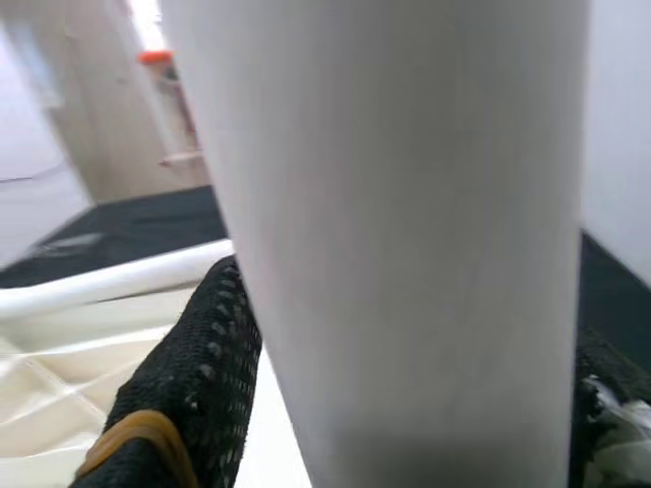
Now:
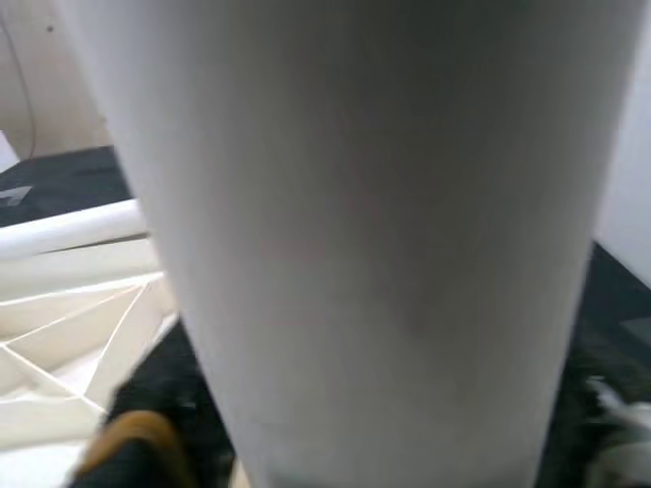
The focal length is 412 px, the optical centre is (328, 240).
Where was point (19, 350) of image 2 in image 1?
[89, 396]
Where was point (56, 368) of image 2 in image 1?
hidden
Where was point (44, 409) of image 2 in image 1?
hidden
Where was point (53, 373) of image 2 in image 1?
hidden
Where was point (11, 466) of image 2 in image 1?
out of view
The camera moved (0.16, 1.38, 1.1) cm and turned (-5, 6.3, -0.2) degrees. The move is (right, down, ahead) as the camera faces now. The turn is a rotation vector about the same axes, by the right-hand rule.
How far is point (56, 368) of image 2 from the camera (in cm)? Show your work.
In image 1: hidden, so can't triangulate
Estimated depth ~ 30.4 cm
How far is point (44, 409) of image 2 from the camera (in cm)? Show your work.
In image 1: hidden, so can't triangulate
Estimated depth ~ 24.8 cm
